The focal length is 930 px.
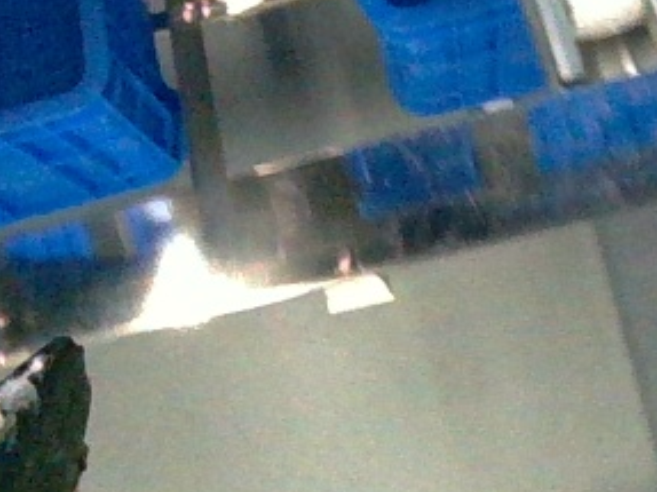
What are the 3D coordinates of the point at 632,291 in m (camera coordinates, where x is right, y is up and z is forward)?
(0.273, -0.041, 0.826)

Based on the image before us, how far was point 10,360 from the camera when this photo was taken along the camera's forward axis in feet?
0.927

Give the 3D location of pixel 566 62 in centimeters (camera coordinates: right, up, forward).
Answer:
(7.0, 5.4, 26.6)

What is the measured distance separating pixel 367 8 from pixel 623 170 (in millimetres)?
298

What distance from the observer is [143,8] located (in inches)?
26.33

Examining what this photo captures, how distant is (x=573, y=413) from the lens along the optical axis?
0.830m

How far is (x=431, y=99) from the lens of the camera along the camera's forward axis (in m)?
0.641

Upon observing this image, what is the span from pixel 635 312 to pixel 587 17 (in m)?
0.604

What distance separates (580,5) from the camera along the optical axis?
26.7 cm

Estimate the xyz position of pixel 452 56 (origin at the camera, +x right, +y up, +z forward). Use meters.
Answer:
(0.077, 0.120, 0.574)

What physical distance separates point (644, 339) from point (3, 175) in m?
0.549

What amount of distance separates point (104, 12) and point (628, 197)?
16.02 inches

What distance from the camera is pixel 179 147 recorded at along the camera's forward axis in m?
0.683

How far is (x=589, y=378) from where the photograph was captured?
2.719ft

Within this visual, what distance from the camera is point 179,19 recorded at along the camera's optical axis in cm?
71.8

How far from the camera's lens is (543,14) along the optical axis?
0.272 metres

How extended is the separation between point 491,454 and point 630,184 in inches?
24.61
